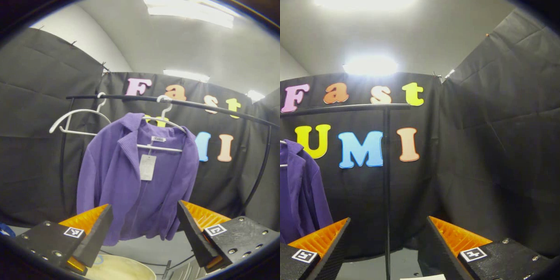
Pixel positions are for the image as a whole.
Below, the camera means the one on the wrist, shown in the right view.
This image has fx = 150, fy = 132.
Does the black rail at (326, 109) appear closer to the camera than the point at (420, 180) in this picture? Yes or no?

Yes

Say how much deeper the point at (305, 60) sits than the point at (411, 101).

0.667 m

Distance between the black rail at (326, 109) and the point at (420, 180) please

1.085 m

